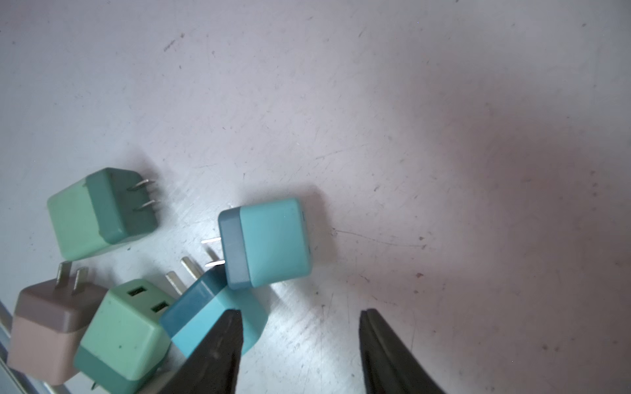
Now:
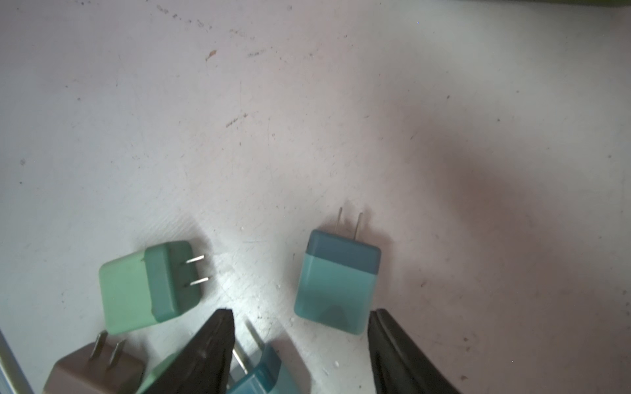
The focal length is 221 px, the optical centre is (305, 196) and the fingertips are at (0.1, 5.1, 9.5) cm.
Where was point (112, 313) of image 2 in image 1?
[65, 240]
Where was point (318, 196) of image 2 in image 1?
[264, 111]
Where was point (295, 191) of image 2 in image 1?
[240, 109]
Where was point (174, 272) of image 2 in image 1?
[119, 196]
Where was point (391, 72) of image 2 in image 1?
out of view
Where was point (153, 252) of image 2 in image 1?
[95, 177]
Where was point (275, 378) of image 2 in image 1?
[225, 284]
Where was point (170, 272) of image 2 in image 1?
[114, 196]
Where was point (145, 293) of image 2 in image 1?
[91, 216]
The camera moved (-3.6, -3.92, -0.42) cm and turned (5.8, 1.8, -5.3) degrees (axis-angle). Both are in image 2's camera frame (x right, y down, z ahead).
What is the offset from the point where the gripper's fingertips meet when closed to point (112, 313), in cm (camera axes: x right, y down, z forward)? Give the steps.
Same point in image 1: (65, 240)
Lens distortion: small
With the camera's turn undone = (65, 240) rotated by (-5.8, -1.8, 5.3) degrees = (40, 242)
Shift in x = 40 - 112 = -72 px
Pixels from centre = 40 - 305 = -265 px
Depth = (focal length * move right - pixels from centre * move ahead) / shift = (221 * (-3.6) - (-265) * (-0.42)) / (-72) = (-795.6 - 111.3) / (-72) = -906.9 / (-72) = 12.6 cm
Right of the camera ≈ -11.0 cm
Down from the camera ≈ 6.2 cm
From the fingertips = (right, down, depth) - fingertips = (-11.0, 6.2, 12.6) - (0.1, 5.1, 9.5) = (-11.1, 1.1, 3.1) cm
Between the fingers? no
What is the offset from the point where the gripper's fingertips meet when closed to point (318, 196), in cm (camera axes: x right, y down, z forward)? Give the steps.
Same point in image 1: (264, 111)
Lens distortion: small, but non-square pixels can throw off triangulation
Depth by eye ≈ 15.3 cm
Right of the camera = (x - centre x) * depth / focal length = (318 - 305) * 15.3 / 221 = 0.9 cm
Down from the camera = (y - centre y) * depth / focal length = (196 - 196) * 15.3 / 221 = 0.0 cm
From the fingertips = (right, down, depth) - fingertips = (0.9, 0.0, 15.3) - (0.1, 5.1, 9.5) = (0.8, -5.1, 5.8) cm
Between the fingers? no
